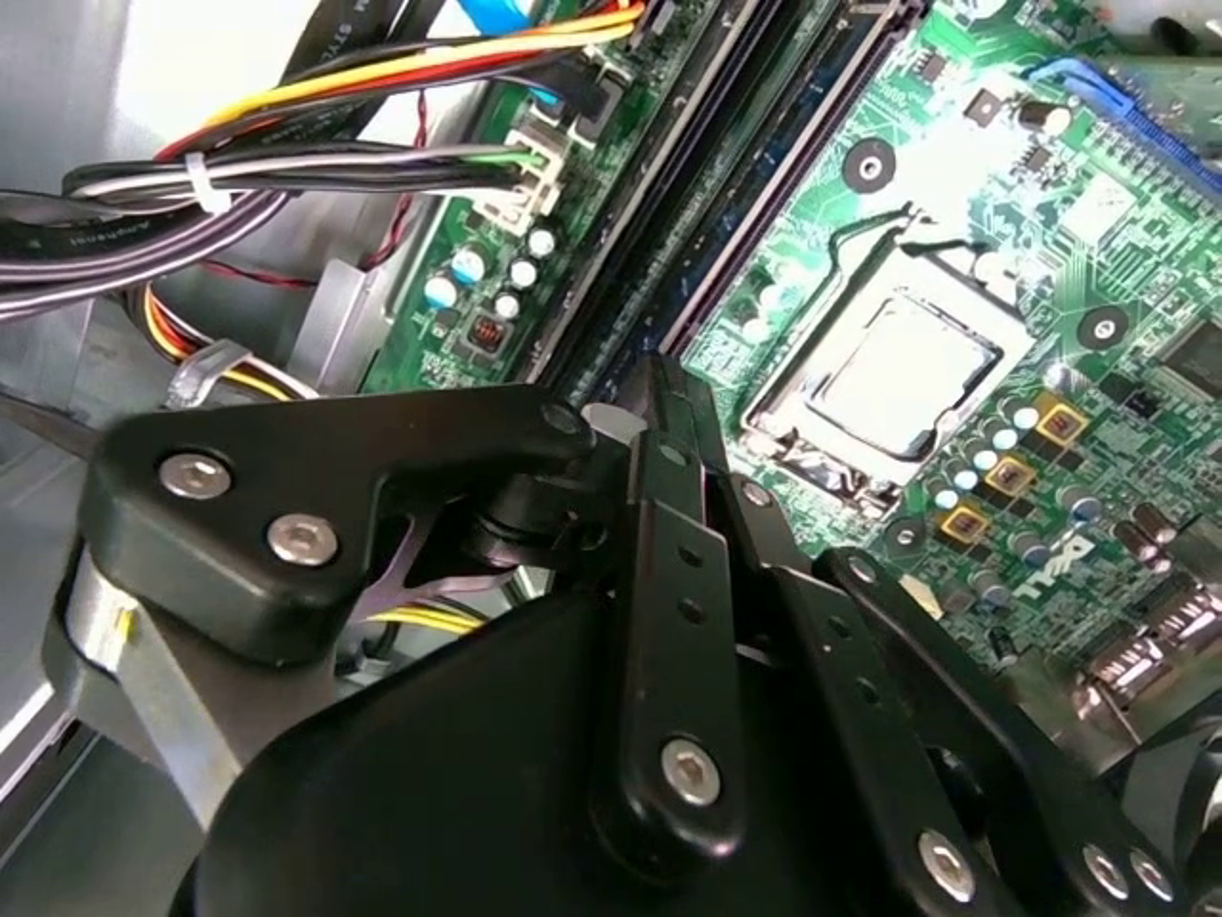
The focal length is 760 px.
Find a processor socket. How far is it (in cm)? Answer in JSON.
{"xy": [919, 335], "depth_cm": 18.7}
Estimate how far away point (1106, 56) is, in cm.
14.4
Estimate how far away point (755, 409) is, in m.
0.20
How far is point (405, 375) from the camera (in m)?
0.20
